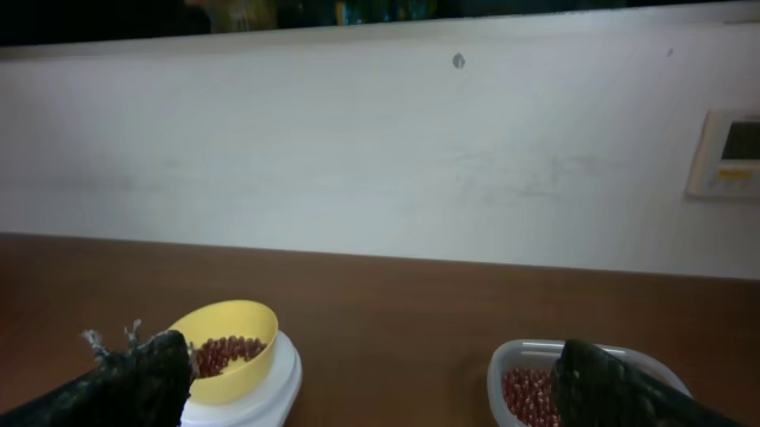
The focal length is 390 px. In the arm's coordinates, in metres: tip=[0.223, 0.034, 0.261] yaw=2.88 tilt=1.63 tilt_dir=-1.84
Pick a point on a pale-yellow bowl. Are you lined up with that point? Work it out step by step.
Pale-yellow bowl: at (230, 318)
Where the gripper would land, going straight down: below the picture
Offset right in the picture ≈ -0.180 m
Offset up in the picture ≈ 0.296 m
Picture right, in the arm's axes = (cos(yaw), sin(yaw)) = (cos(2.88), sin(2.88)) = (-0.966, 0.259)
Picture up, in the arm's axes = (-sin(yaw), cos(yaw)) = (-0.259, -0.966)
Move = offset right · picture right + offset up · picture up = -0.180 · (-0.966, 0.259) + 0.296 · (-0.259, -0.966) = (0.097, -0.333) m
Goal = tip + move = (0.223, 0.034) + (0.097, -0.333) = (0.320, -0.299) m
Distance to move = √(0.097² + (-0.333)²) = 0.347 m
Lined up (within 0.02 m)? 0.347 ≥ 0.02, so no
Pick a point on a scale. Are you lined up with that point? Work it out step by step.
Scale: at (259, 409)
Where the gripper would land, going straight down: below the picture
Offset right in the picture ≈ -0.125 m
Offset up in the picture ≈ 0.201 m
Picture right, in the arm's axes = (cos(yaw), sin(yaw)) = (cos(2.88), sin(2.88)) = (-0.966, 0.259)
Picture up, in the arm's axes = (-sin(yaw), cos(yaw)) = (-0.259, -0.966)
Move = offset right · picture right + offset up · picture up = -0.125 · (-0.966, 0.259) + 0.201 · (-0.259, -0.966) = (0.069, -0.227) m
Goal = tip + move = (0.223, 0.034) + (0.069, -0.227) = (0.292, -0.193) m
Distance to move = √(0.069² + (-0.227)²) = 0.237 m
Lined up (within 0.02 m)? 0.237 ≥ 0.02, so no
